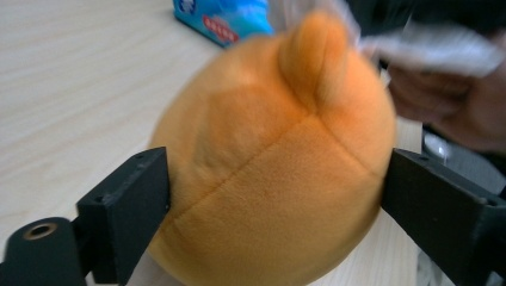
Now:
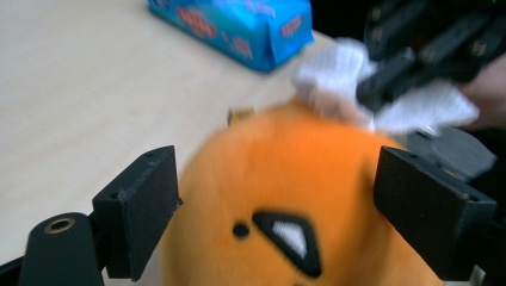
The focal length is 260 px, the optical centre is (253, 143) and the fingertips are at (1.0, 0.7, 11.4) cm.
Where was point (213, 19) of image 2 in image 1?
[236, 27]
